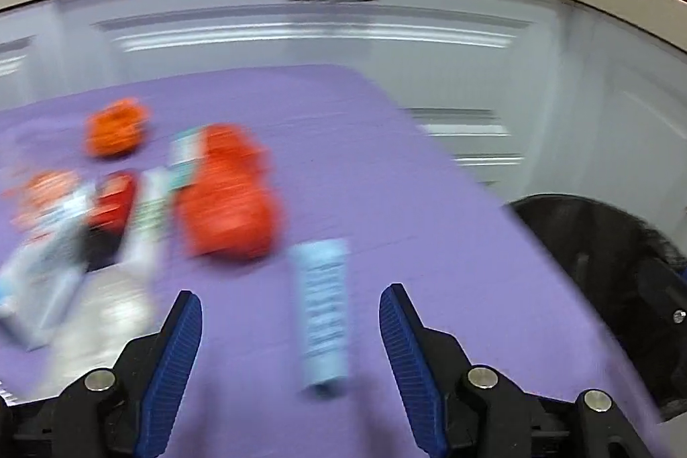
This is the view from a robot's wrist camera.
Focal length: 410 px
How wide is the light blue tube @ (x=321, y=317) from the gripper's point of view? Tell me briefly.
Looks like 2.3 cm.
For the crumpled orange bag @ (x=227, y=210) and the smaller orange scrap @ (x=117, y=129), whose distance to the camera is larger? Tell me briefly.
The smaller orange scrap, I'd say.
Looking at this photo, what's the depth of the light blue tube @ (x=321, y=317)? Tell me briefly.
17.1 cm.
